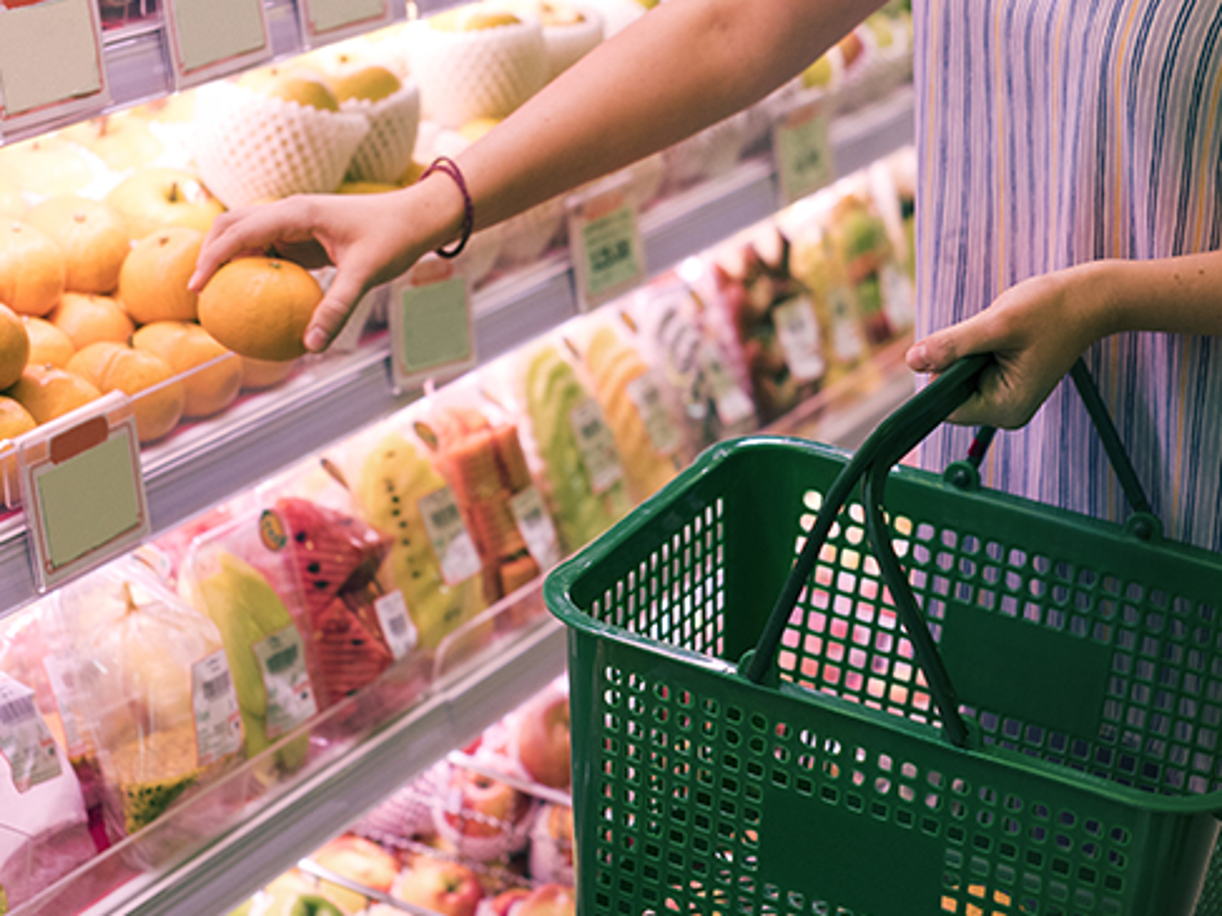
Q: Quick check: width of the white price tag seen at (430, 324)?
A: 0.06 meters
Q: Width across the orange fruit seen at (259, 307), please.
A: 0.07 meters
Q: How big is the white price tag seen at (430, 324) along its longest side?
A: 0.09 meters
